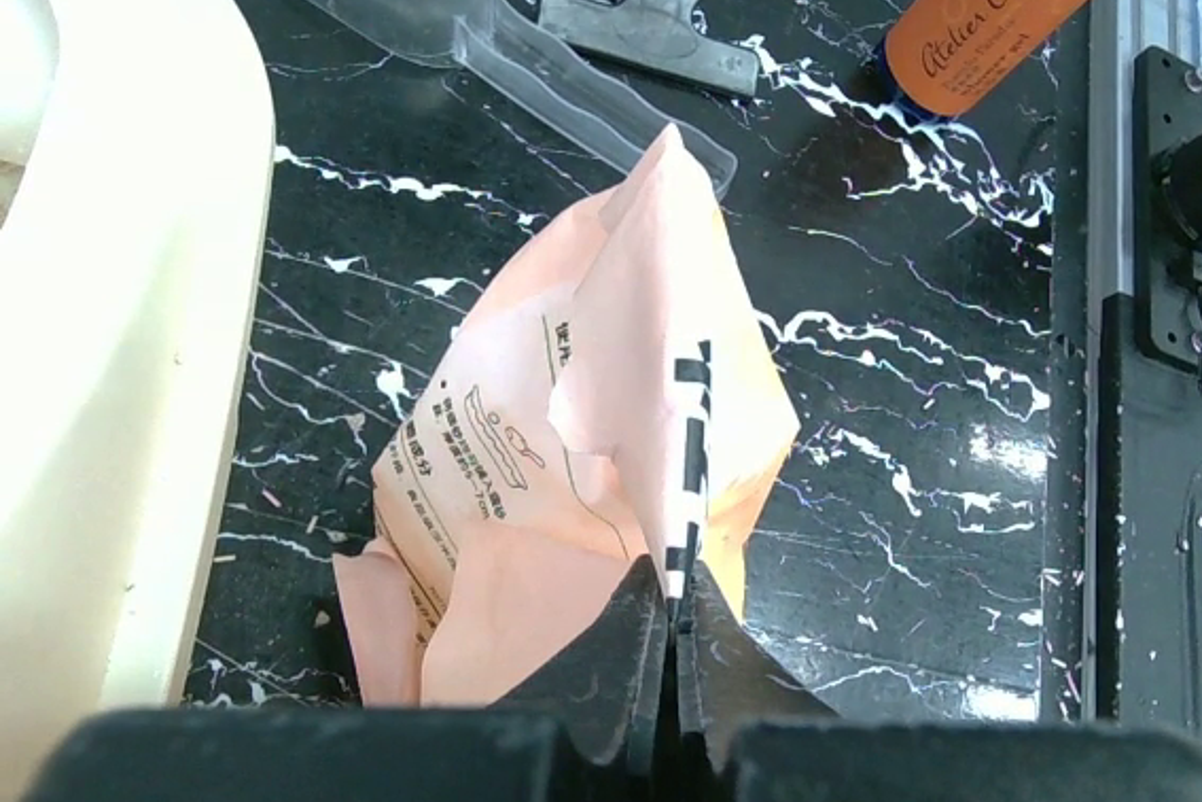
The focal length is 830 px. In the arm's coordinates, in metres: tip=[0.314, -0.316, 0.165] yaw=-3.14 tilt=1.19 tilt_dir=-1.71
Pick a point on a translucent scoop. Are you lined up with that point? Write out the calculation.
Translucent scoop: at (435, 9)
Where the gripper would land, going straight down: (525, 649)
Offset right in the picture ≈ -0.055 m
Offset up in the picture ≈ 0.225 m
Picture right, in the arm's axes = (cos(yaw), sin(yaw)) = (cos(-3.14), sin(-3.14)) = (-1.000, -0.002)
Picture up, in the arm's axes = (-sin(yaw), cos(yaw)) = (0.002, -1.000)
Move = offset right · picture right + offset up · picture up = -0.055 · (-1.000, -0.002) + 0.225 · (0.002, -1.000) = (0.055, -0.225) m
New position = tip + move = (0.314, -0.316) + (0.055, -0.225) = (0.369, -0.541) m
Length of the move = √(0.055² + (-0.225)²) = 0.232 m
Lined up (within 0.02 m)? 0.232 ≥ 0.02, so no
